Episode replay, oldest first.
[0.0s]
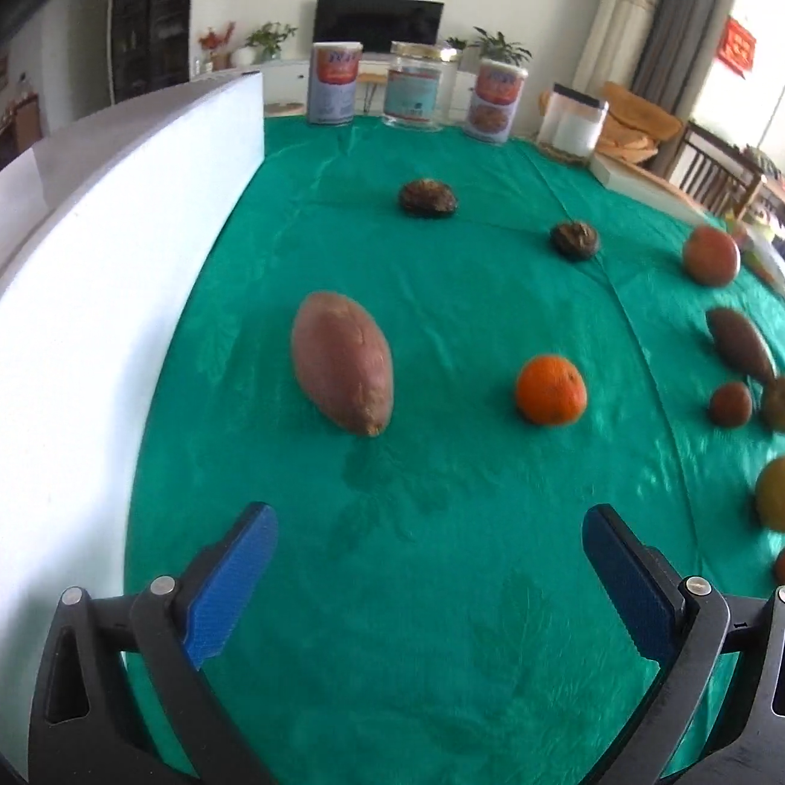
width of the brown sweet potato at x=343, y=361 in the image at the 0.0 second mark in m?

0.038 meters

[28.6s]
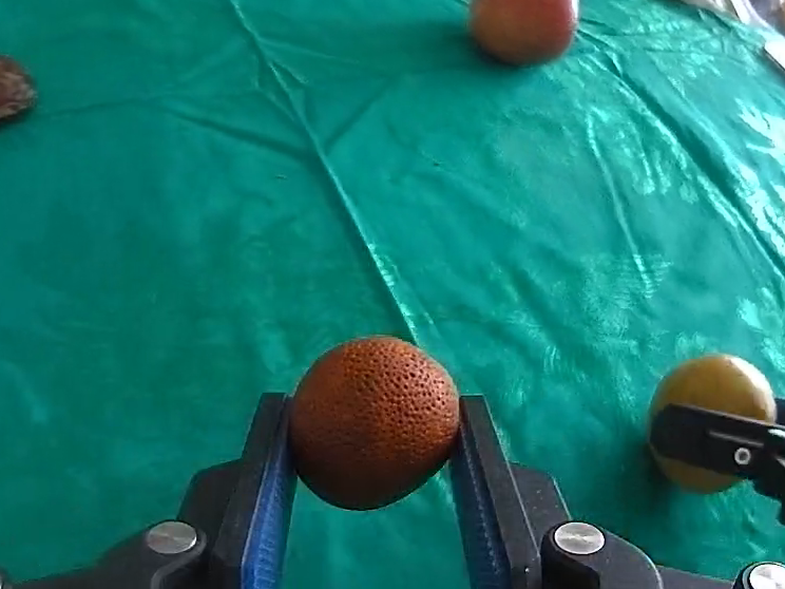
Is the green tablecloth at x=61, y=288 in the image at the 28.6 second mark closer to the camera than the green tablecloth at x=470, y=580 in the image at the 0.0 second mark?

no

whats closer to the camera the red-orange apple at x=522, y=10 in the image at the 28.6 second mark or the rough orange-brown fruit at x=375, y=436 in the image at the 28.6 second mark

the rough orange-brown fruit

